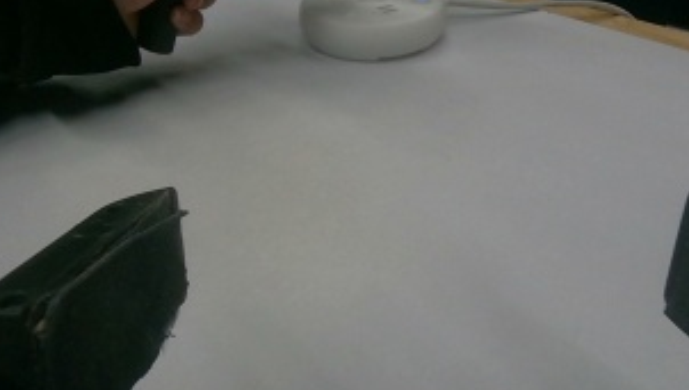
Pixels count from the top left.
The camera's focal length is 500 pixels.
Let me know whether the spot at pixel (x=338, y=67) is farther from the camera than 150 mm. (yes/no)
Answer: yes
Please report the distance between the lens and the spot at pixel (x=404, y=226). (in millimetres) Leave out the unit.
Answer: 232
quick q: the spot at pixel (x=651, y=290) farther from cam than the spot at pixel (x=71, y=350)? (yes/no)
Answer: yes
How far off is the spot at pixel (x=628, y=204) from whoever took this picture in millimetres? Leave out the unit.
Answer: 236
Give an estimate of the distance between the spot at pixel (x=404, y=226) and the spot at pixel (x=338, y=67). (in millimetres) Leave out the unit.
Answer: 175
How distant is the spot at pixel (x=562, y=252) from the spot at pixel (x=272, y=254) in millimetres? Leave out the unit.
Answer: 128
